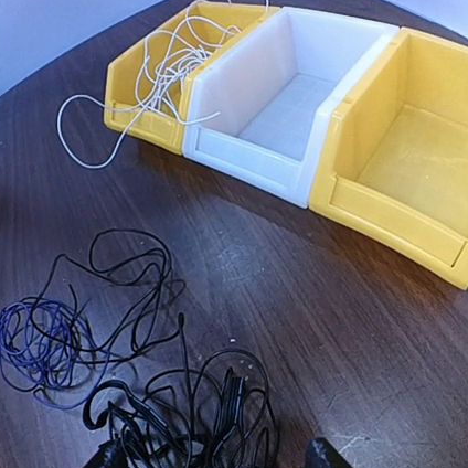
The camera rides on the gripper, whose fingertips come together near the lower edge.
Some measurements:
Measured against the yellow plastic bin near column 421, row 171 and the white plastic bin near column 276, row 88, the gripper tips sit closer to the yellow plastic bin.
